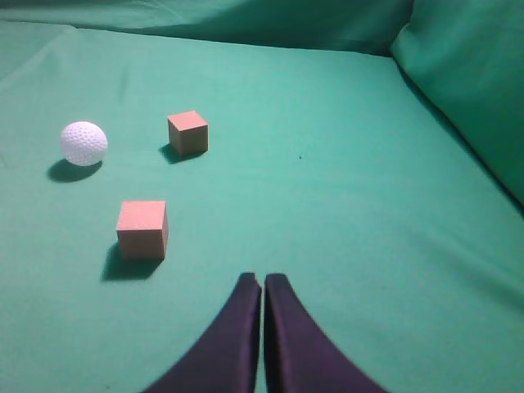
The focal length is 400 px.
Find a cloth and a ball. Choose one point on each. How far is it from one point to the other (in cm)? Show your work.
Cloth: pixel (467, 74), depth ≈ 45.2 cm
Ball: pixel (83, 143), depth ≈ 35.4 cm
Gap across the image ≈ 39.4 cm
Depth gap = 45.2 - 35.4 = 9.8 cm
Total distance = √(gap across the image² + depth gap²) = √(39.4² + 9.8²) = 40.6 cm
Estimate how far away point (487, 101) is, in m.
0.42
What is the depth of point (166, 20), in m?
0.67
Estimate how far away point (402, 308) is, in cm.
27.8
